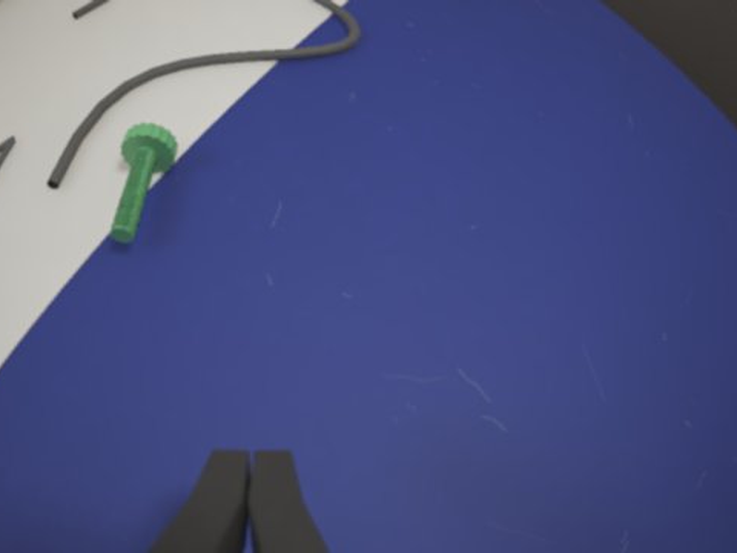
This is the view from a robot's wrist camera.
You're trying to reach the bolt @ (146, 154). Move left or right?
Left.
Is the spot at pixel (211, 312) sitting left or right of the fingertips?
Left.
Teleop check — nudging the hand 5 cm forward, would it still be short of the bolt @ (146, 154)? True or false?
True.
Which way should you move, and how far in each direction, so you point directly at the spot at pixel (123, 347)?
Left by 5.1 cm, then up by 0.1 cm.
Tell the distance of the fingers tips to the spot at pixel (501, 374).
Approx. 10.9 cm.
